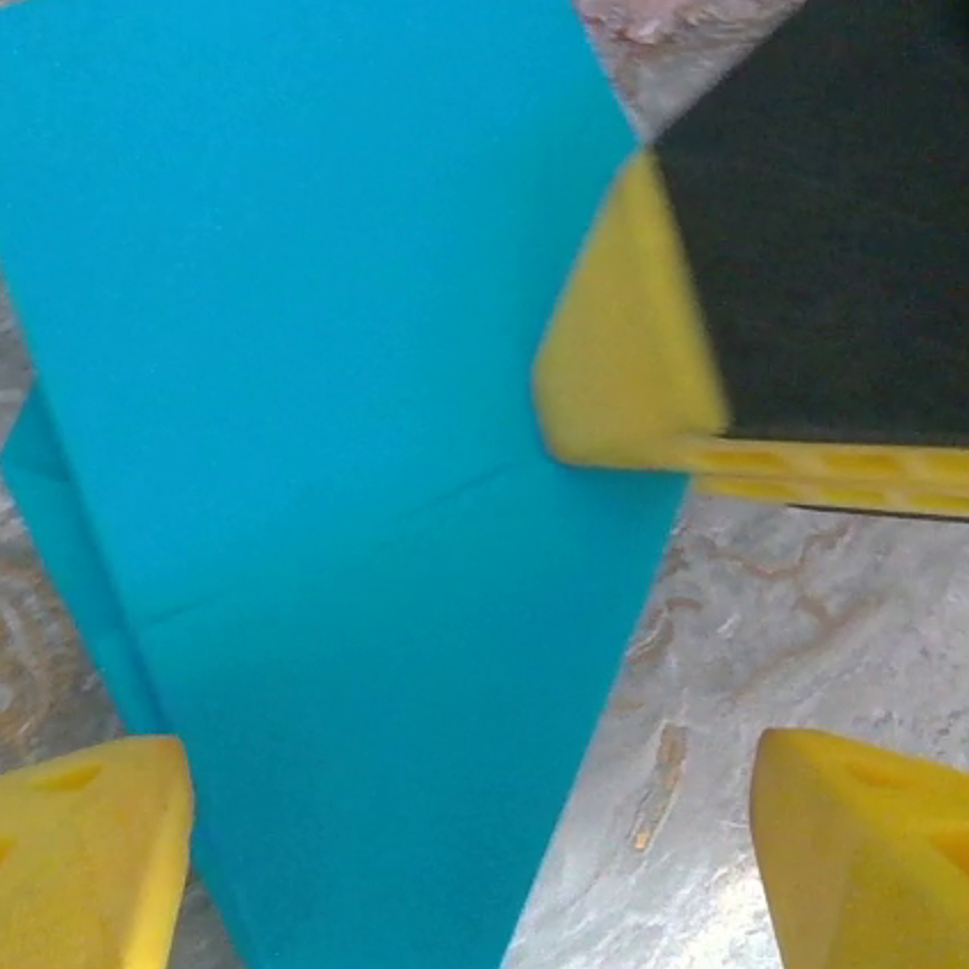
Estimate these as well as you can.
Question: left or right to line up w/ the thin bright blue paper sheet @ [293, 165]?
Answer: Left!

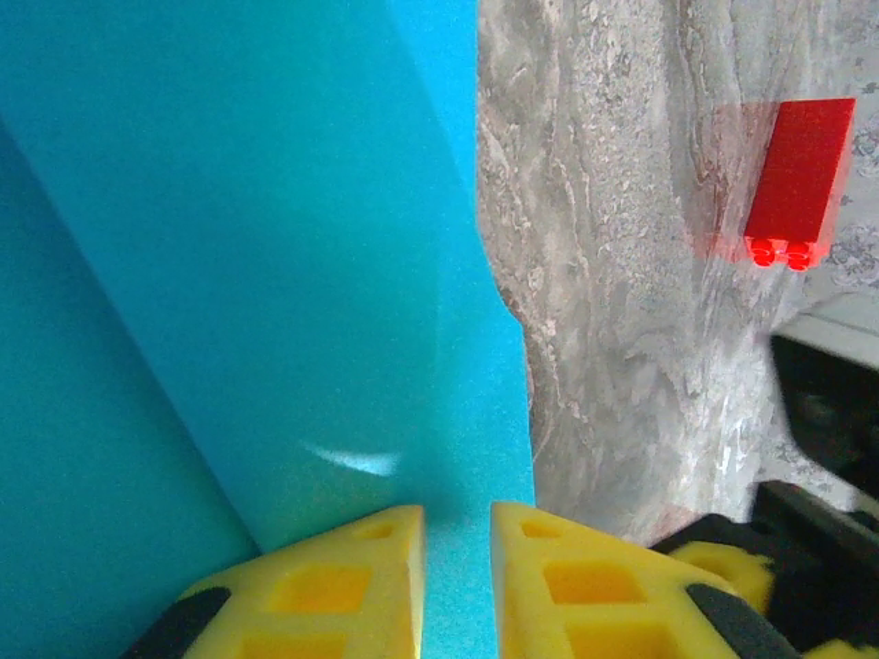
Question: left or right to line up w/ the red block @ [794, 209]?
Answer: Right!

